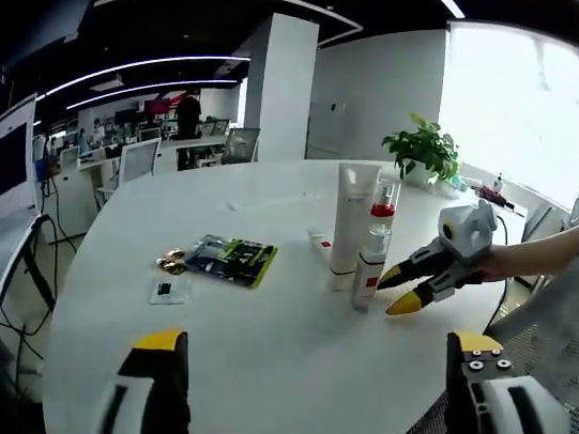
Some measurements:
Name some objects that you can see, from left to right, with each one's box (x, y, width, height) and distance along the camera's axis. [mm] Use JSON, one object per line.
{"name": "computer monitor", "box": [138, 127, 24, 15], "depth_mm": 2806}
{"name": "computer monitor", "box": [143, 98, 27, 19], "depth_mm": 3157}
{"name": "gold metallic object", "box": [156, 248, 31, 27], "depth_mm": 330}
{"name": "gray mesh chair", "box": [200, 121, 16, 16], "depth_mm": 3139}
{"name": "gray mesh chair", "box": [212, 119, 17, 17], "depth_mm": 3205}
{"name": "gray mesh chair", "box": [222, 128, 38, 37], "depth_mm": 2051}
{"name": "small white tube", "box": [308, 228, 25, 39], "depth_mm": 447}
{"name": "white squeeze tube", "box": [330, 164, 51, 127], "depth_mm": 260}
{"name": "small white tube", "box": [352, 224, 39, 88], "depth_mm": 261}
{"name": "clear bottle with red", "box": [370, 177, 31, 54], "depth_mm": 299}
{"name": "green potted plant", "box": [382, 113, 77, 73], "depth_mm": 918}

